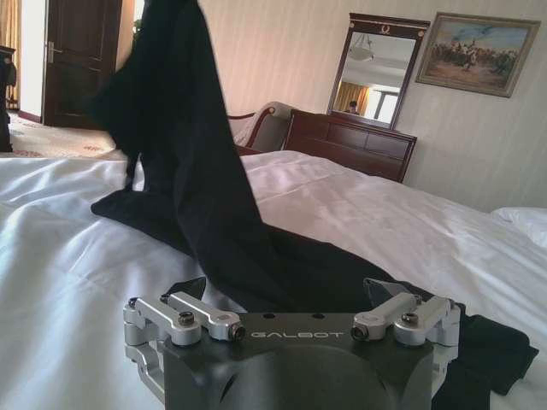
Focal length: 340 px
dist the surface at (x=404, y=64) to the surface at (x=436, y=218)? No need to be exact.
Somewhere around 2.7 meters.
The surface at (x=436, y=218) or the surface at (x=351, y=123), farther from camera?
The more distant is the surface at (x=351, y=123).
How much distance separates the camera from the surface at (x=426, y=135)? No need to be exact.
About 3.2 meters from the camera.
Tell me the distance from the viewpoint to the surface at (x=350, y=51). No need to be exact.
Roughly 3.3 meters from the viewpoint.
Could you work out the distance between the surface at (x=350, y=51) and the surface at (x=351, y=123)? No need to be exact.
They're about 0.8 meters apart.
Is the surface at (x=449, y=102) farther from the camera than the surface at (x=502, y=307), or is it the other way around?
The farther one is the surface at (x=449, y=102).
